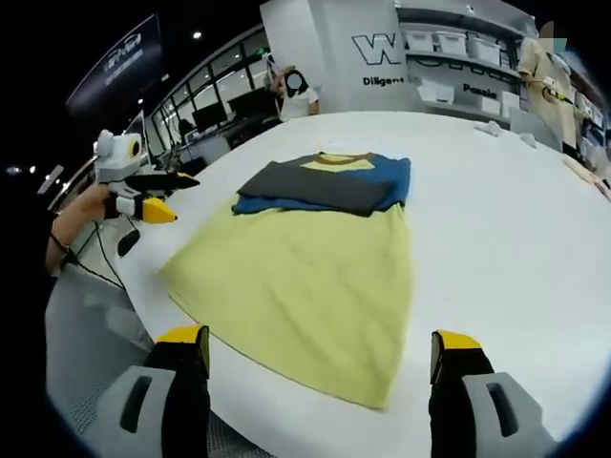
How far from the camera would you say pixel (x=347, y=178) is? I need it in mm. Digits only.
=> 339
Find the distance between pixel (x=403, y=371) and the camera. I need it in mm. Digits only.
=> 121
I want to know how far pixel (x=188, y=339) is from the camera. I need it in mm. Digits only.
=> 77
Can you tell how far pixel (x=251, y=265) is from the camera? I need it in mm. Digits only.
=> 240
